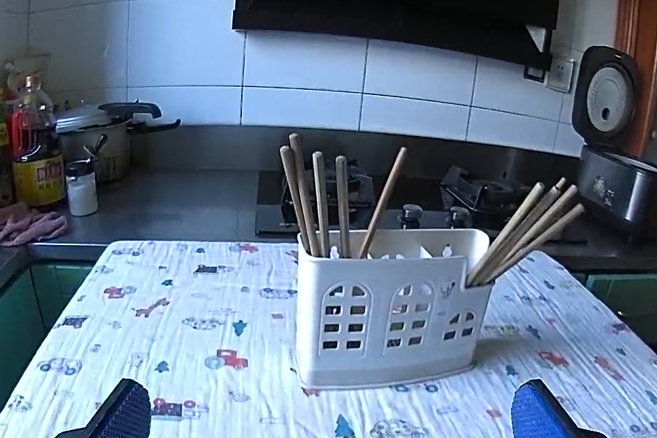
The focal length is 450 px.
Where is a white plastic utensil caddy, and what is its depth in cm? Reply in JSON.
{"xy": [393, 320], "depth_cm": 41.6}
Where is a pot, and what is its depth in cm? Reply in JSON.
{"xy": [89, 132], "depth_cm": 92.7}
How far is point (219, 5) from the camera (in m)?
1.042
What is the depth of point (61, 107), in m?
1.011
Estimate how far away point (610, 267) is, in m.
0.897
